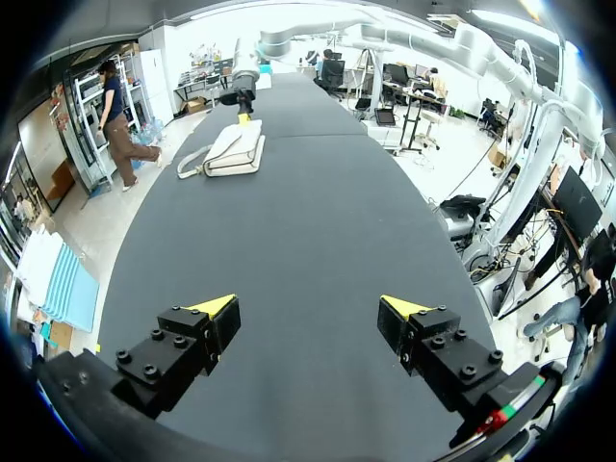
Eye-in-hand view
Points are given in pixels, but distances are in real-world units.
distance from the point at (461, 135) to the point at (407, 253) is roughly 4.60 m
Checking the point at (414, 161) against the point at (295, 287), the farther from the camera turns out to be the point at (414, 161).
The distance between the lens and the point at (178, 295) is 0.26 m.
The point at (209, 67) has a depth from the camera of 3.51 m.
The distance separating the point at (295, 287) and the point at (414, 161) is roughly 2.37 m.
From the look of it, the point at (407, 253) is 0.31 m from the camera.
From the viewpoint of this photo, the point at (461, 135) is 3.06 m away.
